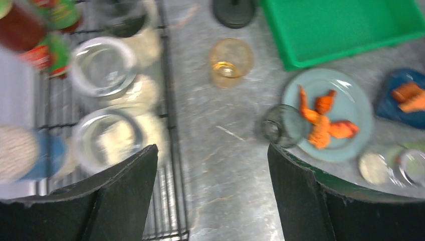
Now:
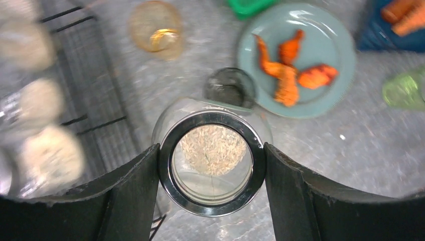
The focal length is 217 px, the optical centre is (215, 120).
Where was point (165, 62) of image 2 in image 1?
[219, 88]
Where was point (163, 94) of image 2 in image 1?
[211, 115]
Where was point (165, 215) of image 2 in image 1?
[188, 230]
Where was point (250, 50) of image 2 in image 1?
[293, 96]
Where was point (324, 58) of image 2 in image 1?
[349, 116]
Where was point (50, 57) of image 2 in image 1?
[156, 59]
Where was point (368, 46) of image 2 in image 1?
[381, 114]
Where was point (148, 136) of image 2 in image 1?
[189, 149]
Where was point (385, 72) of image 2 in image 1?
[392, 138]
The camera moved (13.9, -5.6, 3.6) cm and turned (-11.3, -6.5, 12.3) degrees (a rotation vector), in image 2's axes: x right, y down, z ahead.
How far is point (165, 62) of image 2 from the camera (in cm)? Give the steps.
In image 1: (219, 88)
Lens distortion: small
With the camera's turn undone = (219, 88) rotated by (11.3, 6.5, -12.3) degrees = (232, 39)
Parallax in x = 232 - 165 = 67 px
Pixels from centre = 232 - 215 = 17 px
Depth = (focal length × move right - pixels from centre × move ahead) / parallax = (217 × 13.9 - 17 × 3.6) / 67 = (3016.3 - 61.2) / 67 = 2955.1 / 67 = 44.1 cm
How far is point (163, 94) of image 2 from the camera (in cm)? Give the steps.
In image 1: (211, 115)
Lens distortion: small
With the camera's turn undone = (211, 115) rotated by (11.3, 6.5, -12.3) degrees = (230, 70)
Parallax in x = 230 - 163 = 67 px
Pixels from centre = 230 - 215 = 15 px
Depth = (focal length × move right - pixels from centre × move ahead) / parallax = (217 × 13.9 - 15 × 3.6) / 67 = (3016.3 - 54) / 67 = 2962.3 / 67 = 44.2 cm
